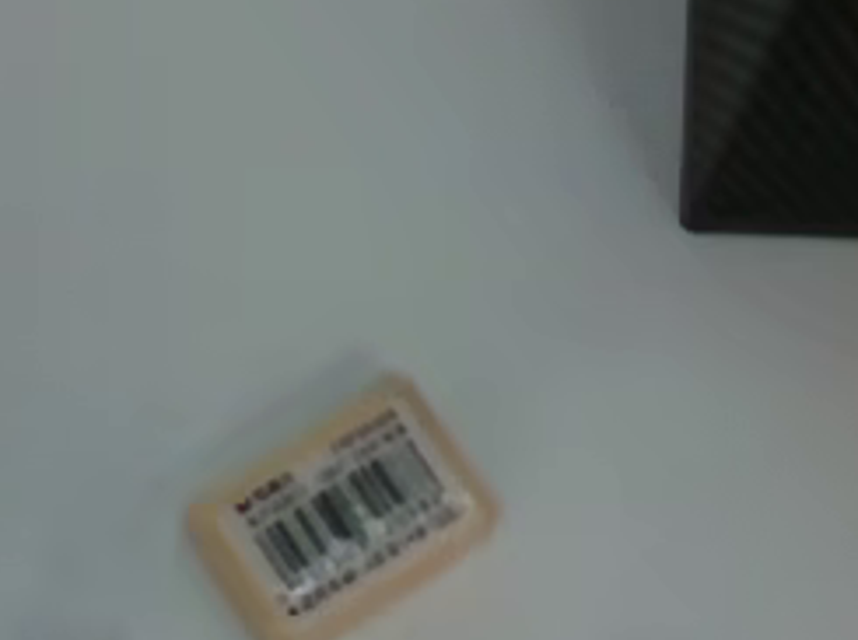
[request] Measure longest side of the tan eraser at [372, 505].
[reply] 3.2 cm
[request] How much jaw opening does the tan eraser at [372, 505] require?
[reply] 2.2 cm
